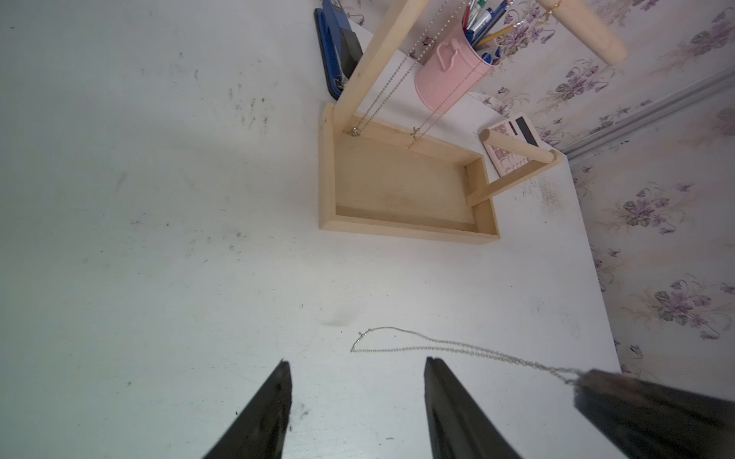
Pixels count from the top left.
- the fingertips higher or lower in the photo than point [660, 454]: higher
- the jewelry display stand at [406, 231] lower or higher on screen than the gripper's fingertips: higher
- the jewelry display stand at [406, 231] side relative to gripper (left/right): right
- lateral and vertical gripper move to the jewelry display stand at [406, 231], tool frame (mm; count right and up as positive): [59, -77]
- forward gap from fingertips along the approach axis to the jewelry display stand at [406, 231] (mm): 249
